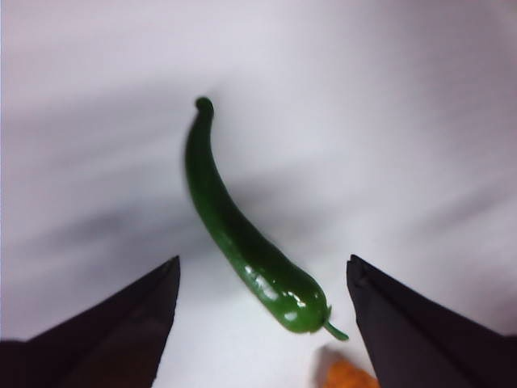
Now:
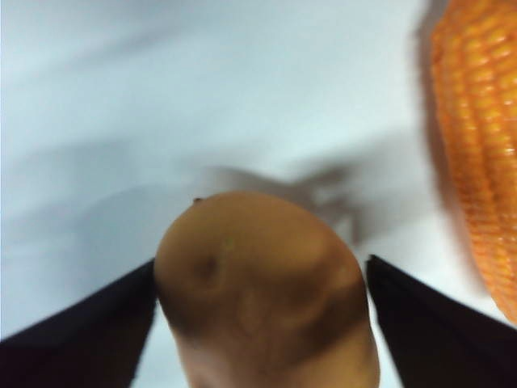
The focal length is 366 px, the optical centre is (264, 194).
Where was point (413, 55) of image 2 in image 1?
[311, 374]
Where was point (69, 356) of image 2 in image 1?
on the gripper
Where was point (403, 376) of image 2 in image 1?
on the gripper
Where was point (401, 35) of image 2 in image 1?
[302, 363]
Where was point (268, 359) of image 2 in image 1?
out of view
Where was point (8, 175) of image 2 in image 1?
out of view
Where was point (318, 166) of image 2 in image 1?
out of view
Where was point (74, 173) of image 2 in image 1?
out of view
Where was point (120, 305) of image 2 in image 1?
on the gripper
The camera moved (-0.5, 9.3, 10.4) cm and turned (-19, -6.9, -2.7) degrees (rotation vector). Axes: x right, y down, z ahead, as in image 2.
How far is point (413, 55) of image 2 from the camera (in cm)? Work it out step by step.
In image 1: (311, 374)
Lens distortion: small
Without the rotation = (311, 374) rotated by (19, 6.9, 2.7) degrees = (345, 245)
Shift in y = 245 − 55 = 190 px
Pixels from centre = 245 − 194 = 51 px
Depth = (focal length × move down − pixels from centre × move ahead) / shift = (366 × 9.3 − 51 × 10.4) / 190 = (3403.8 − 530.4) / 190 = 2873.4 / 190 = 15.1 cm
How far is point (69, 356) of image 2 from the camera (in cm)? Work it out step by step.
In image 1: it moves with the camera, so can't triangulate
Depth by eye ≈ 7.9 cm
